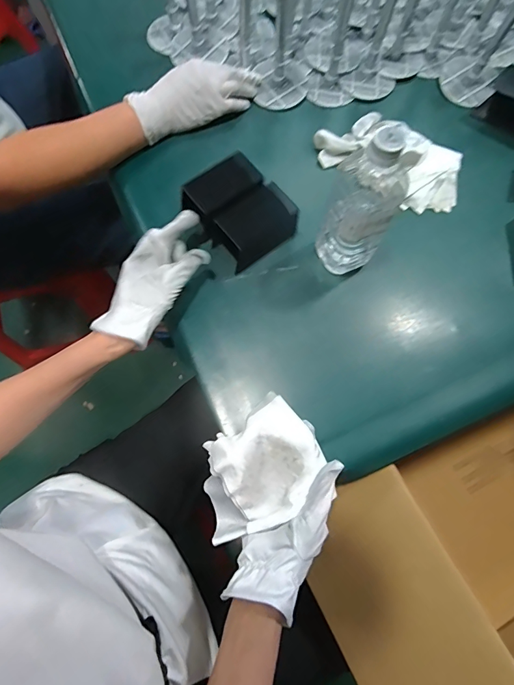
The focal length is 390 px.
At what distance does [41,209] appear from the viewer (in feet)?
2.10

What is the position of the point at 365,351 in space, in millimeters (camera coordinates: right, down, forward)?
(138, 12, 497)

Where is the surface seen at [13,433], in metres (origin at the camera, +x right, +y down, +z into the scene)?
(-0.253, 0.095, 0.407)

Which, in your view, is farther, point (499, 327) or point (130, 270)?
point (499, 327)

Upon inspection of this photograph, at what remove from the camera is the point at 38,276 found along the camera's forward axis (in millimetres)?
730

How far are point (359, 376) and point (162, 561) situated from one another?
322 millimetres

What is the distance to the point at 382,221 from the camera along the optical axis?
42.5cm

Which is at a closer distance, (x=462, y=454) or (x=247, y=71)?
(x=247, y=71)

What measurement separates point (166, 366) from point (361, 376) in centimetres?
85.5

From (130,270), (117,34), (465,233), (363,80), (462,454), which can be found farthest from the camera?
(462,454)

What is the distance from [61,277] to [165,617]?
622mm

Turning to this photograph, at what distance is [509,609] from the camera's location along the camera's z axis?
0.73 metres

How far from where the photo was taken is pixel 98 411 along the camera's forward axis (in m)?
1.21

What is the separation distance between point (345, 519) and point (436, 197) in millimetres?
467

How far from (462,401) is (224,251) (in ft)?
1.19

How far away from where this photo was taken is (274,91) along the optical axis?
61.8cm

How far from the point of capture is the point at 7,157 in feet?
1.57

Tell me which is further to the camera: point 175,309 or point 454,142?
point 454,142

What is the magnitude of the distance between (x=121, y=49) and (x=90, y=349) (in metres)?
0.61

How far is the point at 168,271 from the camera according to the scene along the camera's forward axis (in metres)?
0.45

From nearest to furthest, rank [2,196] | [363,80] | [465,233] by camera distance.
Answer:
[2,196], [465,233], [363,80]

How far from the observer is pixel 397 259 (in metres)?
0.54

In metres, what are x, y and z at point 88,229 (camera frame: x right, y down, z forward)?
(-0.276, -0.185, 0.644)
